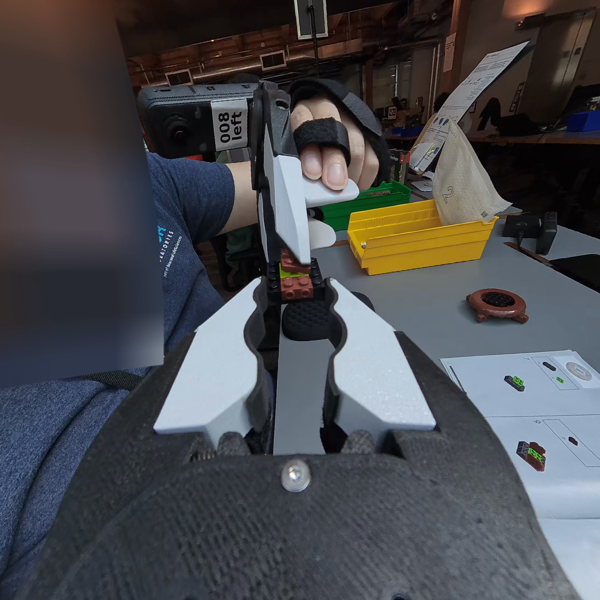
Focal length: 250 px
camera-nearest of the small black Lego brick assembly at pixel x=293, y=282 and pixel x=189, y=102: the small black Lego brick assembly at pixel x=293, y=282
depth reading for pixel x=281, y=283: 133 millimetres
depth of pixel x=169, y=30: 3709 millimetres
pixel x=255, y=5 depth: 3584 millimetres
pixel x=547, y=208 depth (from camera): 2517 millimetres
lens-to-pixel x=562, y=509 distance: 225 millimetres
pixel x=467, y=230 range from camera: 552 millimetres
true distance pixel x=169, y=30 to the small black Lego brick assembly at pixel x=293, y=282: 5675 millimetres
